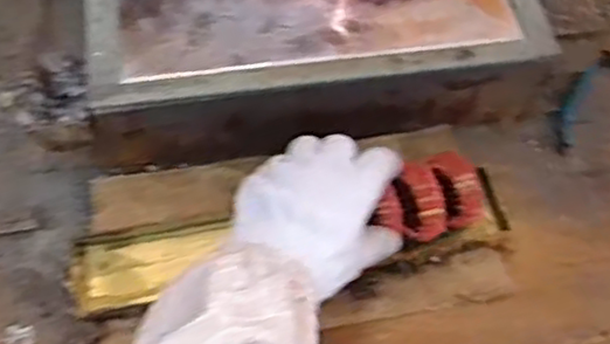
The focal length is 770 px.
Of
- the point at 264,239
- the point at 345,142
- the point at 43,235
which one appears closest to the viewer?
the point at 264,239

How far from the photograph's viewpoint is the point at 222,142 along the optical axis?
0.565 metres

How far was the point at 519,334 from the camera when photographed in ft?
1.686

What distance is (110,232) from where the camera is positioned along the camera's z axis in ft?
1.793

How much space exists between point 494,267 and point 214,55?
24.5 centimetres

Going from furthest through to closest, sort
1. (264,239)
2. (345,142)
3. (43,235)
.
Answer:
(43,235) > (345,142) > (264,239)

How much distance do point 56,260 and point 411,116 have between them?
276 mm

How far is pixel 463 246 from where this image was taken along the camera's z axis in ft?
1.768

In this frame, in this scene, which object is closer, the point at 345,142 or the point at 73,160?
the point at 345,142

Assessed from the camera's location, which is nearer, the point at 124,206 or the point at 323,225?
the point at 323,225

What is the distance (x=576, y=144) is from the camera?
599mm

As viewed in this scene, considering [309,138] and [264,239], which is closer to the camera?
[264,239]

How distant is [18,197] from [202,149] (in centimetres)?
13.9

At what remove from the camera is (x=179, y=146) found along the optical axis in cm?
56.2

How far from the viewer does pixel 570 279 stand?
531mm

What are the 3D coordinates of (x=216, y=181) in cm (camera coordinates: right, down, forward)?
(-6.5, 0.7, 56.8)

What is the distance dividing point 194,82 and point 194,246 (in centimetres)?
11.3

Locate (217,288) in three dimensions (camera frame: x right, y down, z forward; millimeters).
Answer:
(-41, 55, 365)

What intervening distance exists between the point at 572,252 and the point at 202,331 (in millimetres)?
306

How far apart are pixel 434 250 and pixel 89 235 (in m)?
0.242

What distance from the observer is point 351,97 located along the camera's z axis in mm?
545

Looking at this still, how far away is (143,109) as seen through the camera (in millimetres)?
514

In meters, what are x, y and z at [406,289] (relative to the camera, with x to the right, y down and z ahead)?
(0.070, 0.081, 0.533)
